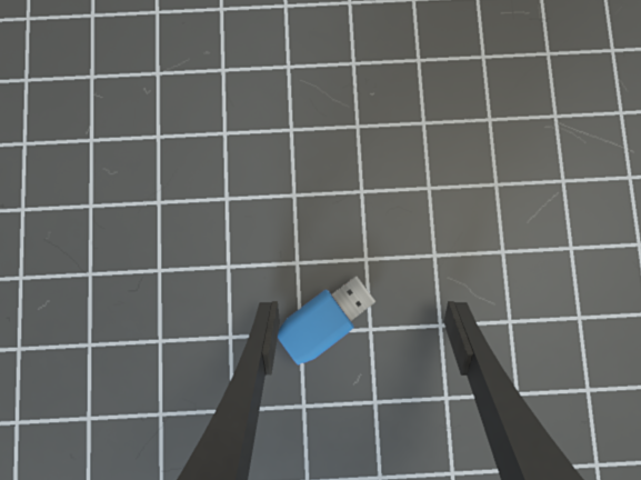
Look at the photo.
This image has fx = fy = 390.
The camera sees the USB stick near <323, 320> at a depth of 140 mm.
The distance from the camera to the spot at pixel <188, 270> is 153 mm.
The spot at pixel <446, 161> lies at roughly 154 mm from the camera.
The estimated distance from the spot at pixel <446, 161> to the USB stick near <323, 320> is 80 mm.
